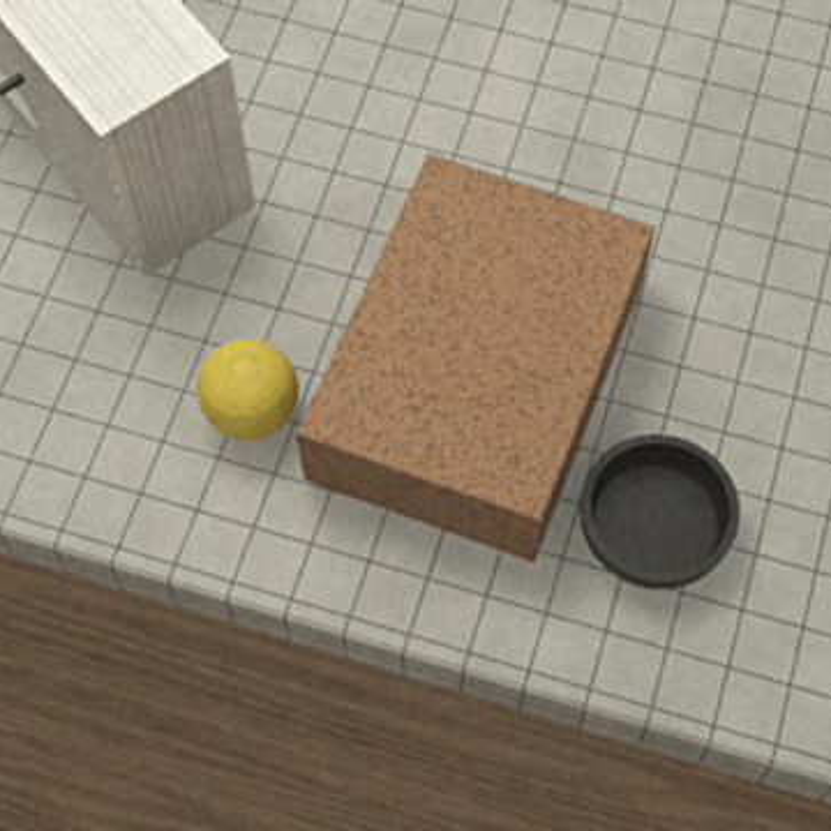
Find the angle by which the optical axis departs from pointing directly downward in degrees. 26°
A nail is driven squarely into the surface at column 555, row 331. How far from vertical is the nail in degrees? 0°
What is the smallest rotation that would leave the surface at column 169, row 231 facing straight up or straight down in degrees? 90°
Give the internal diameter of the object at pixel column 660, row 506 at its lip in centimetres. 5 cm
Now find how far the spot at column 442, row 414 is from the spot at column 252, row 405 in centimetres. 7 cm
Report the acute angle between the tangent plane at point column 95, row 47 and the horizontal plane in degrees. 0°
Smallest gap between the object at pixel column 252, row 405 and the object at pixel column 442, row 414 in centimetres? 1 cm
